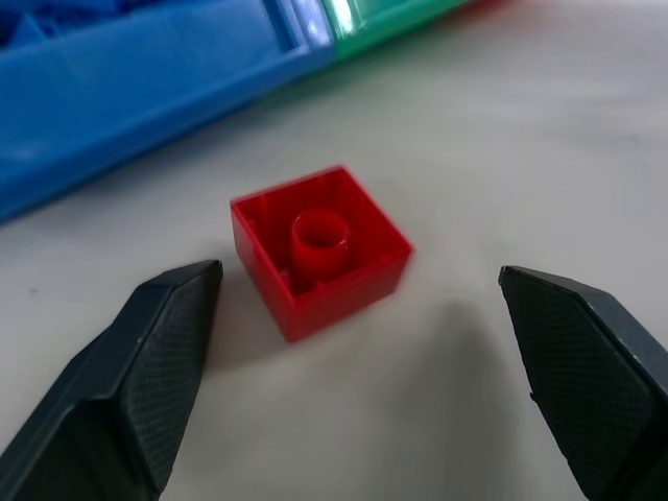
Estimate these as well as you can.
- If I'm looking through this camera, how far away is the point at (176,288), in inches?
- about 3.0 inches
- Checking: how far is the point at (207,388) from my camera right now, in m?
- about 0.090 metres
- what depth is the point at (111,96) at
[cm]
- about 9.5 centimetres
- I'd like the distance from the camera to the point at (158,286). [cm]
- about 7.7 centimetres
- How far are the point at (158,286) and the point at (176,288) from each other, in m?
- about 0.004 metres
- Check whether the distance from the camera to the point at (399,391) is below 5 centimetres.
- no
